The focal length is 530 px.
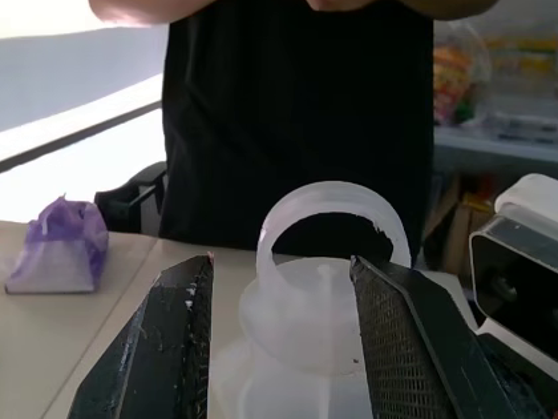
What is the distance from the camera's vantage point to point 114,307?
1.772 feet

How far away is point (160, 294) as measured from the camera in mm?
77

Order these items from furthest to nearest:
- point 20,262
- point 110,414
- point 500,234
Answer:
point 20,262, point 500,234, point 110,414

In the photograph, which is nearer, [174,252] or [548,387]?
[548,387]

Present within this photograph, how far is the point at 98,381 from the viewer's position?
6.4cm

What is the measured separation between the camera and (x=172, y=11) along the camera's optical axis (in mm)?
599

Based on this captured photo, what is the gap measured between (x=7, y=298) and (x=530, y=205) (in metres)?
0.527

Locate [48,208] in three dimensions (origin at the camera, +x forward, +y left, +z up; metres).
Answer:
(0.565, 0.257, 0.002)

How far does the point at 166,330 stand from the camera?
0.227ft

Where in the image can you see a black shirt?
(300,84)

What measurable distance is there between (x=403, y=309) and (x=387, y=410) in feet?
0.060

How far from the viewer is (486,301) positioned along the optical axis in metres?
0.172

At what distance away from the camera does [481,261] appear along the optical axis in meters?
0.165

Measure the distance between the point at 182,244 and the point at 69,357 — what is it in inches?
10.32

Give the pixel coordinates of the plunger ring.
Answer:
(328,220)

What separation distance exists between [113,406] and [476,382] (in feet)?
0.142

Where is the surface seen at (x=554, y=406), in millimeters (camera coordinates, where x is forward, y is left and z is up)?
(160, -82, -59)

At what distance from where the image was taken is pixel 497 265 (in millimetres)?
160

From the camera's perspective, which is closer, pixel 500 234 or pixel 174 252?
pixel 500 234
